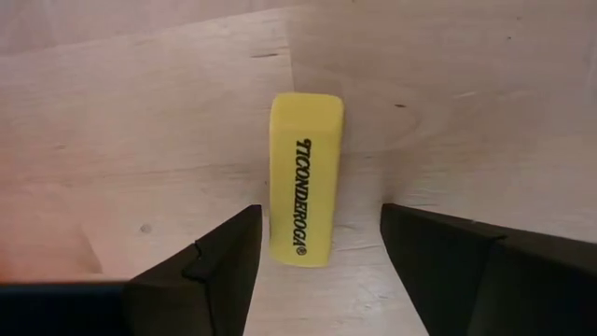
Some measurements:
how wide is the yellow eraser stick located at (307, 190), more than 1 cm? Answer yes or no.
Yes
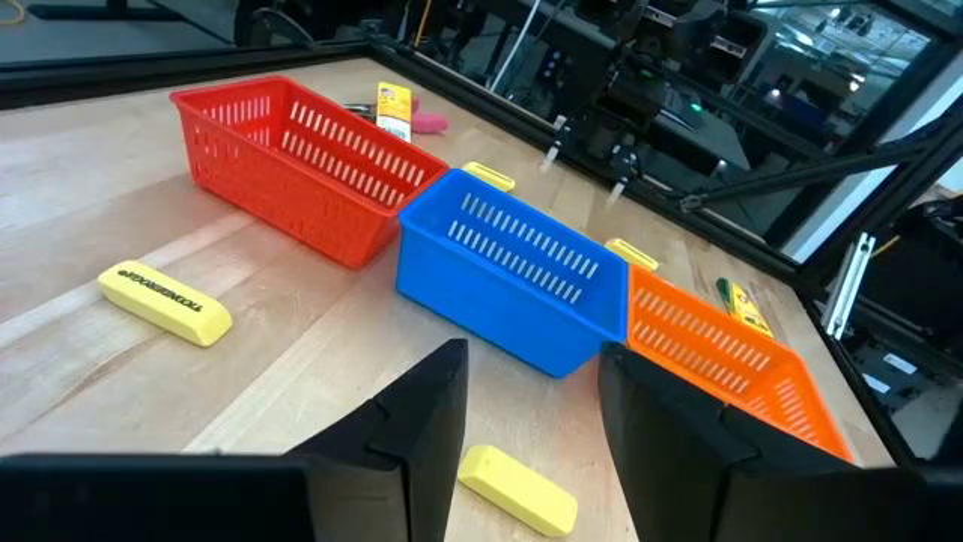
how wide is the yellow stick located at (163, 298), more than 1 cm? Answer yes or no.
Yes
